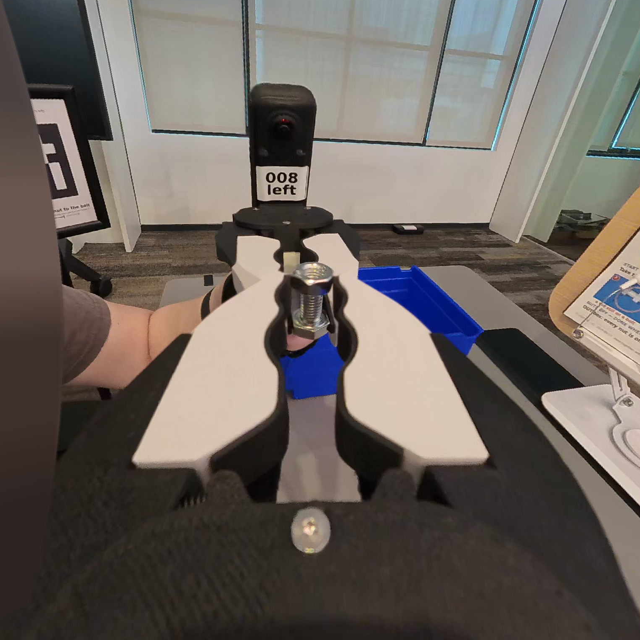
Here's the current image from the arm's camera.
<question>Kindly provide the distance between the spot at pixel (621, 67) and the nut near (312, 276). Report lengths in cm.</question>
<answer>about 382.4 centimetres</answer>
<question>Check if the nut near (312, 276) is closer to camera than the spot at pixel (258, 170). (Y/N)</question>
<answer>Y</answer>
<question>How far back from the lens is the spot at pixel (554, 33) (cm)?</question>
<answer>about 260.1 centimetres</answer>
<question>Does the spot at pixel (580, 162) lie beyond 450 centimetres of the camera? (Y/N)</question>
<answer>N</answer>
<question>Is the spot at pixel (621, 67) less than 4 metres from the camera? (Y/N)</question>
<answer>Y</answer>
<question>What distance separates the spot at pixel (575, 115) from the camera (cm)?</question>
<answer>about 281.1 centimetres</answer>
